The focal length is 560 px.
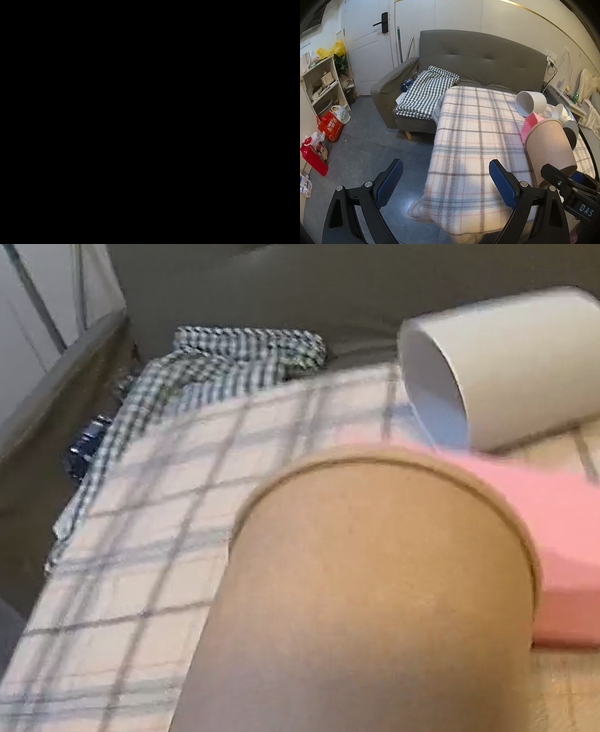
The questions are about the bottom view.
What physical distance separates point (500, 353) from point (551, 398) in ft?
0.111

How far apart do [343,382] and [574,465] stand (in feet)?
0.579

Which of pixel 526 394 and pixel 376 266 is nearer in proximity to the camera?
pixel 526 394

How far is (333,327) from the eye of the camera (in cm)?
94.6

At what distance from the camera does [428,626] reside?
0.096 metres

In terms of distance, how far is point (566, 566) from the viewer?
0.145 m

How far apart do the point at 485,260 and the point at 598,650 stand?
81.7 centimetres

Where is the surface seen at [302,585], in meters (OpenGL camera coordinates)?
(0.000, -0.018, -0.103)

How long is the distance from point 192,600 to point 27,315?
1.212 metres

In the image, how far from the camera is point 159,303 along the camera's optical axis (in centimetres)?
99.4

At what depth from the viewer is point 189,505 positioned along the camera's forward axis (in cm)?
30.9

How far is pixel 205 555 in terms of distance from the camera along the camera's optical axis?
0.874 feet

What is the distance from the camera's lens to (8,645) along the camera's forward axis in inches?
44.47

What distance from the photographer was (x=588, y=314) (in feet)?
0.796

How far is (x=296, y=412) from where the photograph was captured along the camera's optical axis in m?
0.362

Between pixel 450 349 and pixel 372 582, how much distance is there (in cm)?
16.1

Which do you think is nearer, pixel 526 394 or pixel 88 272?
pixel 526 394

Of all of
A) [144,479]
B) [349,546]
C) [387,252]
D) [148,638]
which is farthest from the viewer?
[387,252]

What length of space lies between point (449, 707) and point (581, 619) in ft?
0.282

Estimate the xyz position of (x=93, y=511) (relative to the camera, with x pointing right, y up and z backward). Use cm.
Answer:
(-13.3, -1.0, -34.2)

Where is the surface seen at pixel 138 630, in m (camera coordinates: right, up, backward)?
(-0.073, -0.061, -0.237)

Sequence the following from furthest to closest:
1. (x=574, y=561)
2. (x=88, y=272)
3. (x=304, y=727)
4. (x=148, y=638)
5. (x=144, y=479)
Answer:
(x=88, y=272), (x=144, y=479), (x=148, y=638), (x=574, y=561), (x=304, y=727)
